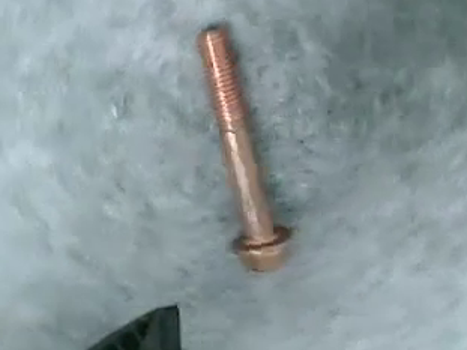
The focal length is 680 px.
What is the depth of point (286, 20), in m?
0.203
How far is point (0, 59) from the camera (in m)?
0.200
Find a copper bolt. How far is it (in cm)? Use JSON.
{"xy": [241, 144], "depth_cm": 21.2}
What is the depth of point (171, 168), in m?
0.216
